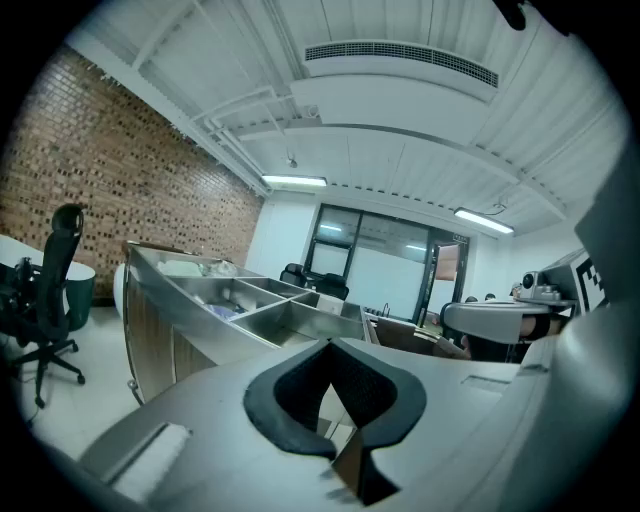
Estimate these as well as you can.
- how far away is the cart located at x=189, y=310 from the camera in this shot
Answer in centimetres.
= 19.0
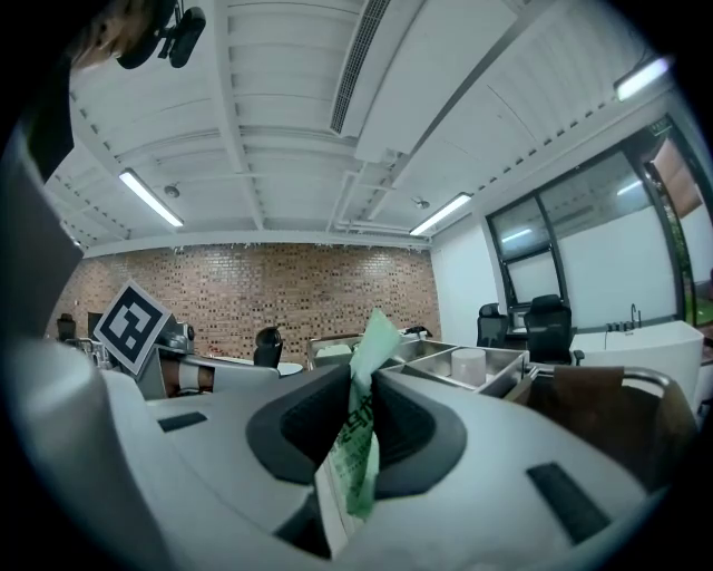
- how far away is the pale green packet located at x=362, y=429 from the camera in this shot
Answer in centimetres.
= 9.3
